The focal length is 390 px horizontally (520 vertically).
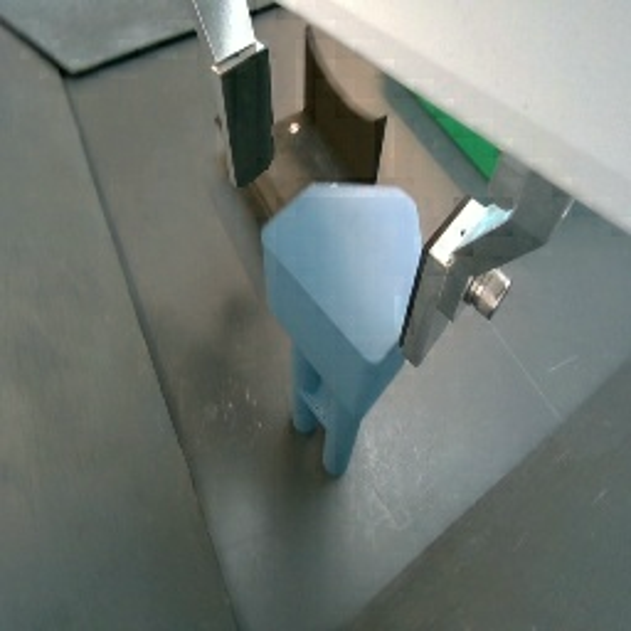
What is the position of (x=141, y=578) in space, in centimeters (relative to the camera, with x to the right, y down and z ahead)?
(-8.7, 10.2, 19.8)

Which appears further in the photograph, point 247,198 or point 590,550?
point 247,198

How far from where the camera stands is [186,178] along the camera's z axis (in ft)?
1.239

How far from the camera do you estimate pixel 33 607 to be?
0.161 m

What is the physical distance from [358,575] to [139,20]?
51.5 cm

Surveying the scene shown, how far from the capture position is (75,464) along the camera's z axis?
206 mm

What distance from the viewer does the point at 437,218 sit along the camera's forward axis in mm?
365

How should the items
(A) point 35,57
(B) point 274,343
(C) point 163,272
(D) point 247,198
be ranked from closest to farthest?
(B) point 274,343
(C) point 163,272
(D) point 247,198
(A) point 35,57

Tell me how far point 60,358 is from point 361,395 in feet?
0.636

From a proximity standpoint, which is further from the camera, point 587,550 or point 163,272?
point 163,272

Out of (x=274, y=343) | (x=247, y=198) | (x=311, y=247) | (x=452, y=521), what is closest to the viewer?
(x=311, y=247)

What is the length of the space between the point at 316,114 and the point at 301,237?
0.272m

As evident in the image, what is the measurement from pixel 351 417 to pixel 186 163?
285 mm

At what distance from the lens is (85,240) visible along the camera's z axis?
0.308 metres

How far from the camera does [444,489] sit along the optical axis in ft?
0.860

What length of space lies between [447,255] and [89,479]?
0.204 m

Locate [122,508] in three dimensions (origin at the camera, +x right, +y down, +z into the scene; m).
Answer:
(-0.103, 0.080, 0.210)

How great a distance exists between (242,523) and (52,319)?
0.159m

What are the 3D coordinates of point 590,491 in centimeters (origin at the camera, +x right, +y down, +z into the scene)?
(16.4, 7.7, 22.2)

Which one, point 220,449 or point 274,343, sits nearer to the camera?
point 220,449

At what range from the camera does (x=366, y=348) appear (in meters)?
0.134

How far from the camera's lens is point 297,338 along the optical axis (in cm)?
17.0

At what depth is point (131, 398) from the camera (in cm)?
25.4
